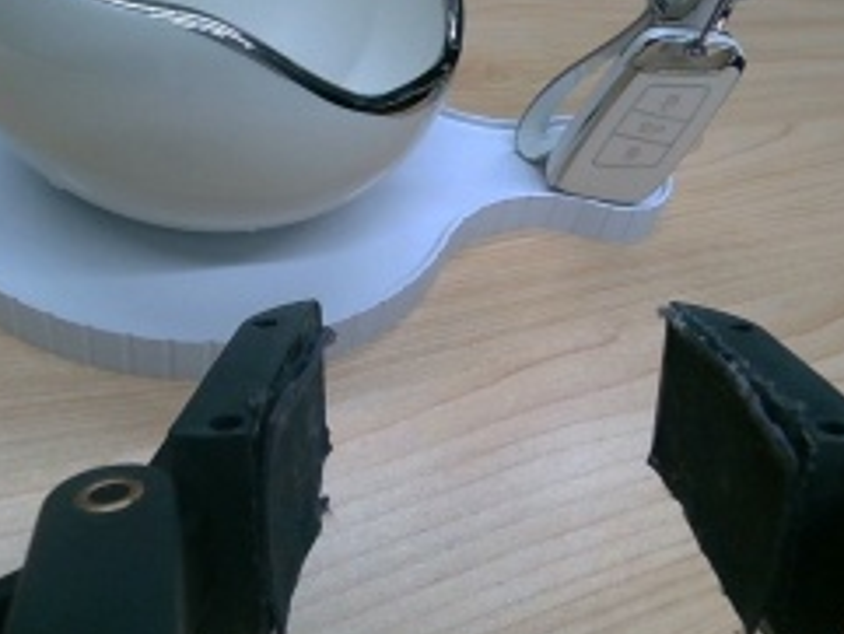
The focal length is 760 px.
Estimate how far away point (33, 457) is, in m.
0.179
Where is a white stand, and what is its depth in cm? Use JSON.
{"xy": [124, 292], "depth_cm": 20.2}
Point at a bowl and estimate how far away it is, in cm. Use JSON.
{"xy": [201, 47], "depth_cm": 15.2}
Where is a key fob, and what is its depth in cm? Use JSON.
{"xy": [635, 134], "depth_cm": 24.9}
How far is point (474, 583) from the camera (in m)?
0.183
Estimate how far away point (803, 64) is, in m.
0.439
